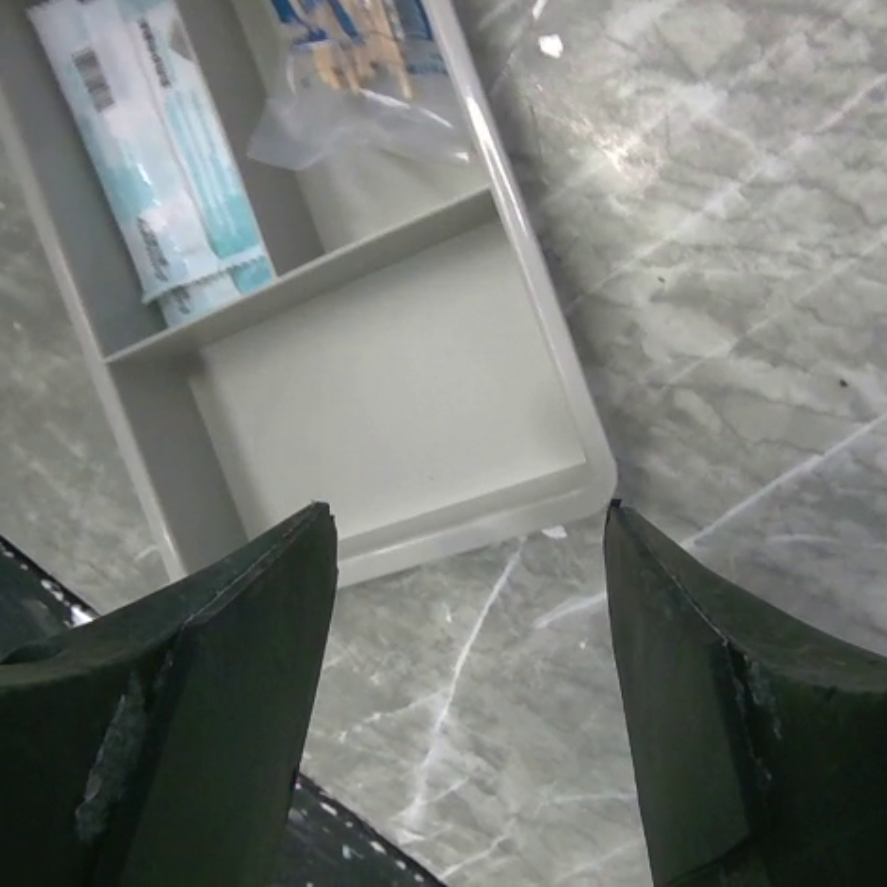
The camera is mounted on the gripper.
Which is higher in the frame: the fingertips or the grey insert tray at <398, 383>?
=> The grey insert tray at <398, 383>
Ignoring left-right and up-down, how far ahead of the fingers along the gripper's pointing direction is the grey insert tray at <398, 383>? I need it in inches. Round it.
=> 3 inches
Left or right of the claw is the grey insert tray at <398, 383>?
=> Left
